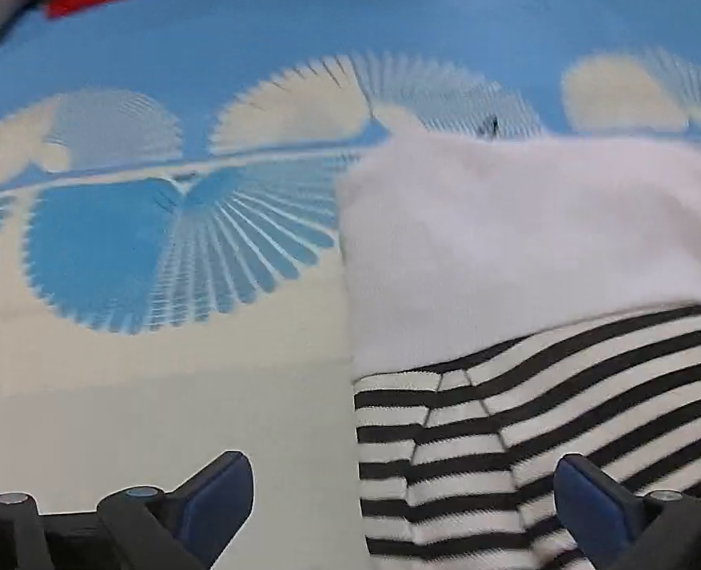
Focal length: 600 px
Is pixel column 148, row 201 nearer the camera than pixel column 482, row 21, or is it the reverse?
Pixel column 148, row 201.
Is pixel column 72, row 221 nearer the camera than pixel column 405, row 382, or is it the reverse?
Pixel column 405, row 382.
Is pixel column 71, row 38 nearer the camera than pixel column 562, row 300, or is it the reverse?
Pixel column 562, row 300.
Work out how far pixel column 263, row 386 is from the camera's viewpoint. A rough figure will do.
Roughly 13 inches.
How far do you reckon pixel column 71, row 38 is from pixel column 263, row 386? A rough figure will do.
Roughly 23 inches.
